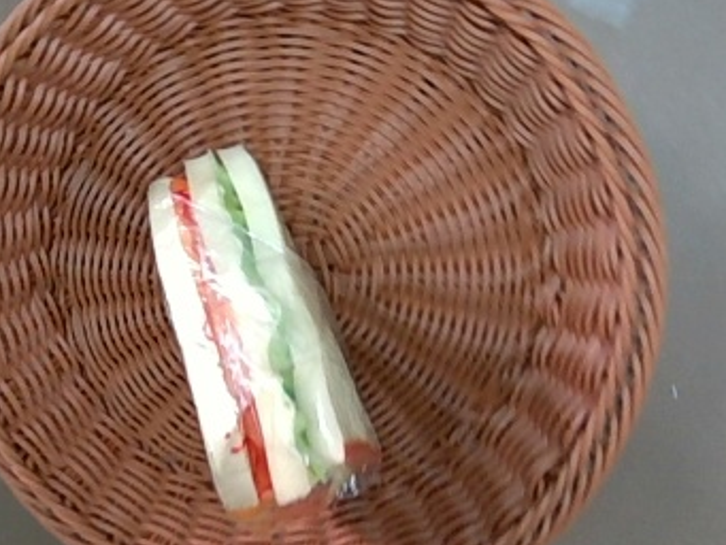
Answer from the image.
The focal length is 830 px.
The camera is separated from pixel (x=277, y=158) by 351mm.
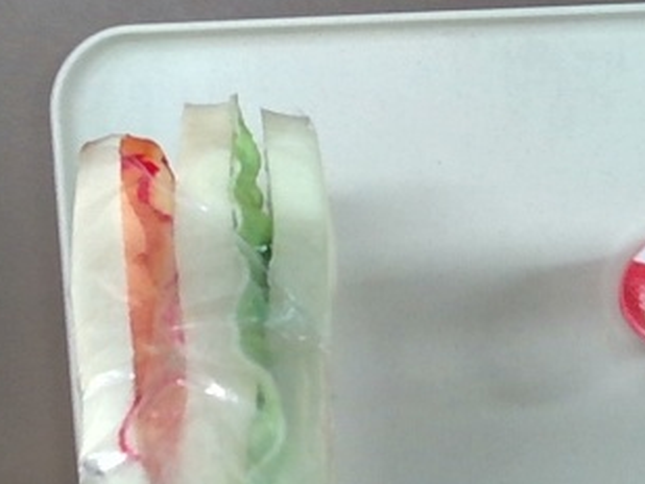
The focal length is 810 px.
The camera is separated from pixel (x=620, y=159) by 339mm.
